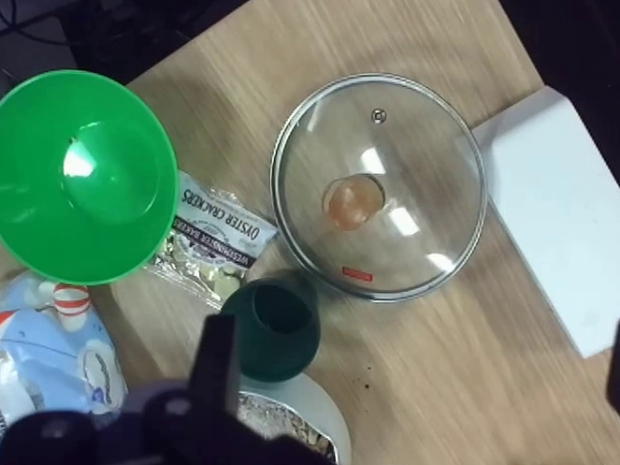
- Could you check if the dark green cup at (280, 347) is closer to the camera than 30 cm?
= no
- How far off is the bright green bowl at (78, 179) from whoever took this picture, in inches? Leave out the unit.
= 22.6
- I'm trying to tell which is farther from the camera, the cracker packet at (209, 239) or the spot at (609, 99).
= spot at (609, 99)
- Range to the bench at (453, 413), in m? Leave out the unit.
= 0.573
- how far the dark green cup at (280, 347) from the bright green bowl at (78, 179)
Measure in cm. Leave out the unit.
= 22.7
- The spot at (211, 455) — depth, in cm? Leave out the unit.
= 9.8
